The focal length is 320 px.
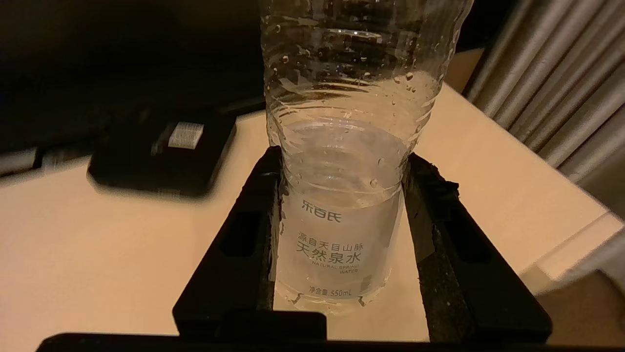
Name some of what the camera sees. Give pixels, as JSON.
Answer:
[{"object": "bottle", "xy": [337, 205]}]

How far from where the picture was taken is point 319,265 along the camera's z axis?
0.13 meters

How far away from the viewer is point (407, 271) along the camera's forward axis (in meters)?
0.24

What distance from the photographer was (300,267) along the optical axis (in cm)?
13.9
